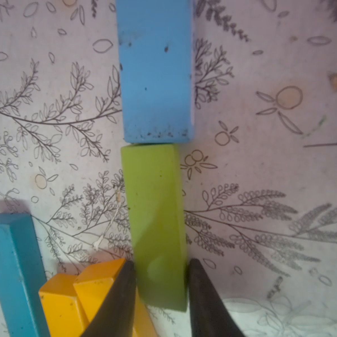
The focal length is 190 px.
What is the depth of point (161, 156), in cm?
7.7
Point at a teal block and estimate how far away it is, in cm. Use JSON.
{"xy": [11, 262], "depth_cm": 11.8}
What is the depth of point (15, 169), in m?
0.122
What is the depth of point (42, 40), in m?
0.099
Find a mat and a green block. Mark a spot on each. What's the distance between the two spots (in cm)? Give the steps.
Mat: pixel (303, 180), depth ≈ 7.6 cm
Green block: pixel (151, 204), depth ≈ 8.2 cm
Difference in the image plane ≈ 6.2 cm
Depth difference = 8.2 - 7.6 = 0.6 cm
Total distance = √(difference in the image plane² + depth difference²) = √(6.2² + 0.6²) = 6.2 cm
